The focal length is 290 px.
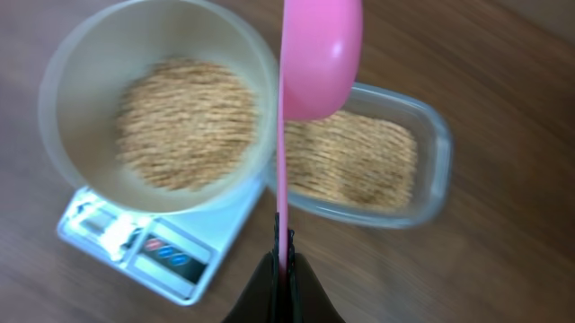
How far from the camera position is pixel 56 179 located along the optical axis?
29.6 centimetres

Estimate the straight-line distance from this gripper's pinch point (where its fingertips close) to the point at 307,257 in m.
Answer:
0.222

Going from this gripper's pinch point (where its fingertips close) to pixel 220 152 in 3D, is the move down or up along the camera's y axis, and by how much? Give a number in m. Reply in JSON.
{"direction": "up", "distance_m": 0.043}

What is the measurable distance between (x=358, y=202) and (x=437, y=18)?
0.850ft

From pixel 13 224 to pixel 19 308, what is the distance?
8.0 cm

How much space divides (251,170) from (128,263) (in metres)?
0.159

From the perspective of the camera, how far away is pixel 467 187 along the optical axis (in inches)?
12.97

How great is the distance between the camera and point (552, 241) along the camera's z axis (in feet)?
1.075

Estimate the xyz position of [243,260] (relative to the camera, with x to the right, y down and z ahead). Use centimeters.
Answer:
(-4.2, 10.3, 29.9)

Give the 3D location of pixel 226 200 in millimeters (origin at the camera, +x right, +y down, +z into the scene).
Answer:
(-53, 36, 266)

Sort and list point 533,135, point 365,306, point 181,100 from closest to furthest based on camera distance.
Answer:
point 181,100, point 365,306, point 533,135

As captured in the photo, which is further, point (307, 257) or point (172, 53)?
point (307, 257)

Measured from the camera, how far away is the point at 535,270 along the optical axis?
1.054 feet

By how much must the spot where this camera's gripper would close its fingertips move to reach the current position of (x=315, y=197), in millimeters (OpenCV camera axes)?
(29, 0, 178)

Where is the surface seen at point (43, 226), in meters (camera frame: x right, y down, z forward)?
(-0.242, 0.066, 0.289)

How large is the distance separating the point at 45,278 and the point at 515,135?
0.533 m

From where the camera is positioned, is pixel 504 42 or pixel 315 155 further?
pixel 504 42

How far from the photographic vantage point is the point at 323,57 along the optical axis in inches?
4.55

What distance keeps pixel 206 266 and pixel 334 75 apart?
0.229 meters

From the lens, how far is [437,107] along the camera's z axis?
0.341 m

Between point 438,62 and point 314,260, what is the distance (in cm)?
27.6

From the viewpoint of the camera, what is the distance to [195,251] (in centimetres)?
27.7

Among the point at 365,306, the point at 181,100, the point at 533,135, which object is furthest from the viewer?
the point at 533,135

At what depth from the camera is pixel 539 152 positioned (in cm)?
34.2

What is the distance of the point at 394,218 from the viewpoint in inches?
9.81

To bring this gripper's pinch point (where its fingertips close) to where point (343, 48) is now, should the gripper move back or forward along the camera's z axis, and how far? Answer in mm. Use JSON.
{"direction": "forward", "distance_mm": 21}

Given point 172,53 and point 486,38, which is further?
point 486,38
